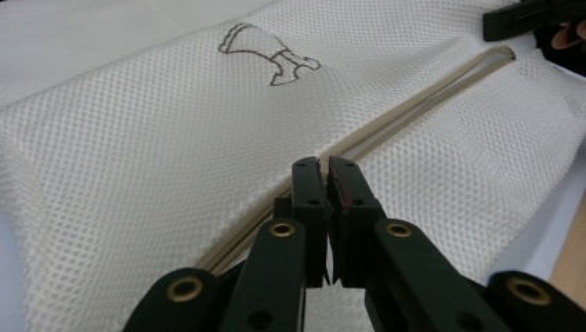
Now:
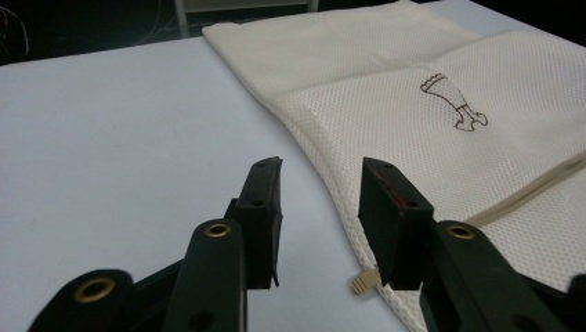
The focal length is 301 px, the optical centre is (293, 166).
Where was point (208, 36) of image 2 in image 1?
out of view
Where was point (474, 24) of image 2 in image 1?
out of view
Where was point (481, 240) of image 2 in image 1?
on the gripper
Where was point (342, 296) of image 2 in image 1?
out of view
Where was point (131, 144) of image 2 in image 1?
out of view
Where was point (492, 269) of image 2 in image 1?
on the gripper
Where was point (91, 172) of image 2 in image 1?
out of view
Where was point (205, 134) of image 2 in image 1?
out of view
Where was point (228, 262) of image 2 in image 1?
on the gripper
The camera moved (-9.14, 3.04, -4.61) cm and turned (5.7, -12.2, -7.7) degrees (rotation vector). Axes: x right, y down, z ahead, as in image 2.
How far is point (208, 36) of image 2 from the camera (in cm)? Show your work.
Same point in image 1: out of view, so can't triangulate
Depth by eye: about 39.1 cm
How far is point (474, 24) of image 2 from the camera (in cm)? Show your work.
Same point in image 1: out of view, so can't triangulate
Depth by eye: about 51.3 cm
